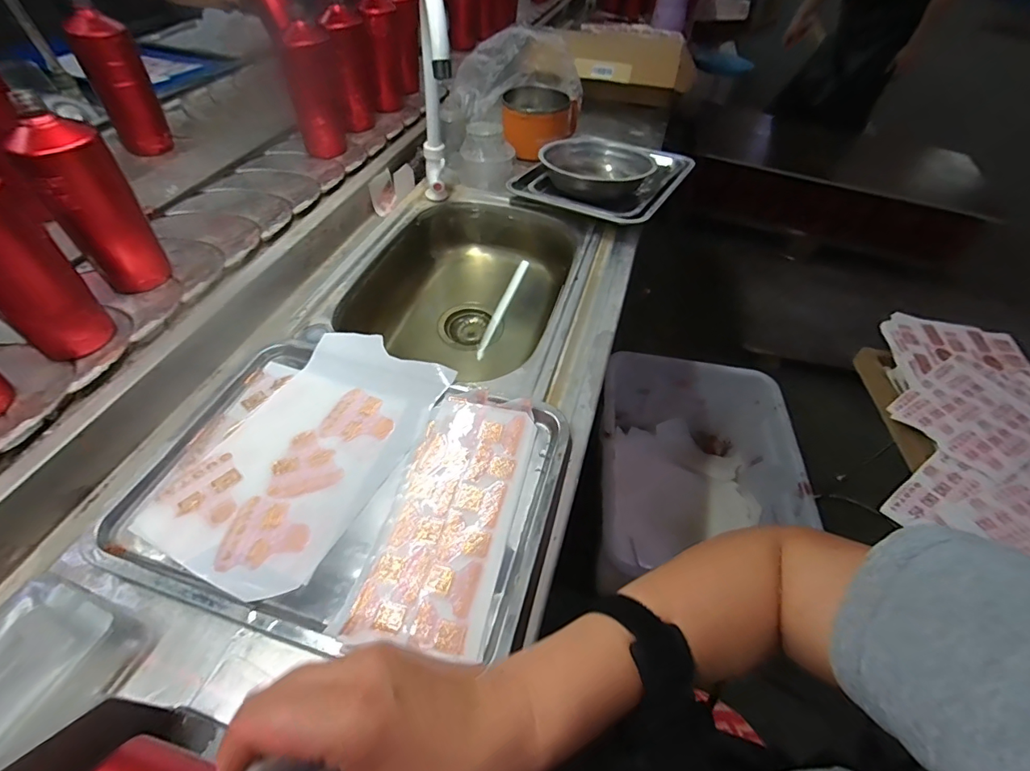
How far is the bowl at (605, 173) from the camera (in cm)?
83.0
